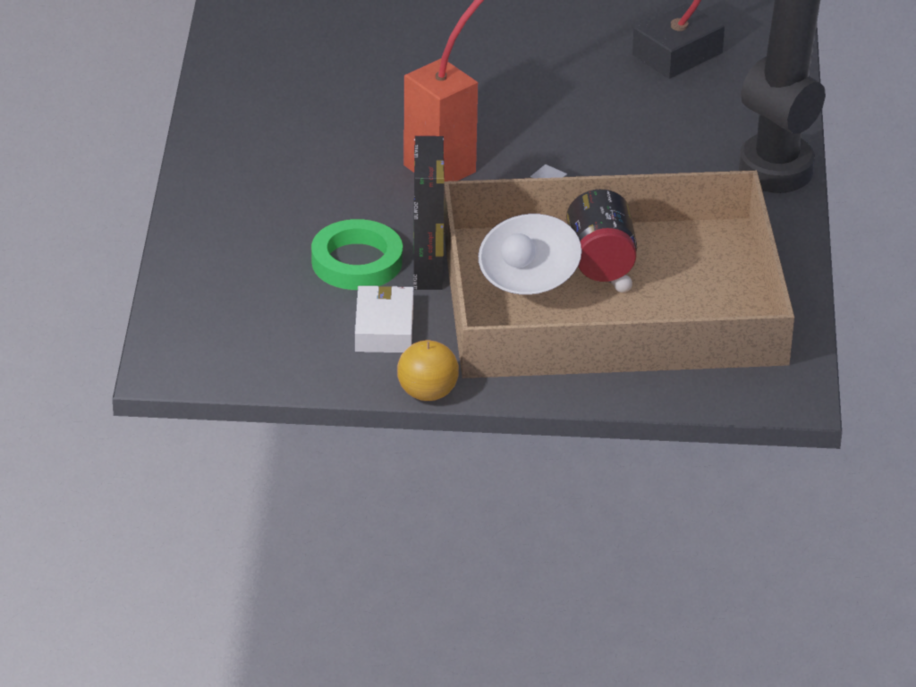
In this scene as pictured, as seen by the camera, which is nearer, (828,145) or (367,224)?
(367,224)

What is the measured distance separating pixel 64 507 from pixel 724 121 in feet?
4.252

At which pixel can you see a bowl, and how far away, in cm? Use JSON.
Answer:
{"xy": [546, 261], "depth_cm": 401.9}

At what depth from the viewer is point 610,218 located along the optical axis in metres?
4.004

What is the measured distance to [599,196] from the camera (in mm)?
4041

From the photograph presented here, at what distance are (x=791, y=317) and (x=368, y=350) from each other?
0.515 m

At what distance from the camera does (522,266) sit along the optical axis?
13.123ft

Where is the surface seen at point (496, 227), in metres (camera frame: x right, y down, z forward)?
(0.048, -0.144, 4.028)

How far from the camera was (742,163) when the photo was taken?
422.9 cm

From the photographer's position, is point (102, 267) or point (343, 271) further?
point (102, 267)

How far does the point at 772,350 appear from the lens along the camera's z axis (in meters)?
3.928

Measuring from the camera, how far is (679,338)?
12.811 feet

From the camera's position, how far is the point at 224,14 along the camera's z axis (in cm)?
452.5

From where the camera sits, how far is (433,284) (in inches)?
159.22

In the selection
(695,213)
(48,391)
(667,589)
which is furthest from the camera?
(48,391)

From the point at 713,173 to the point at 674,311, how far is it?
213mm

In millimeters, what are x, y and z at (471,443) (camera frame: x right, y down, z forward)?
(22, 158, 5141)

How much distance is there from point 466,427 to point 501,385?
0.232 feet
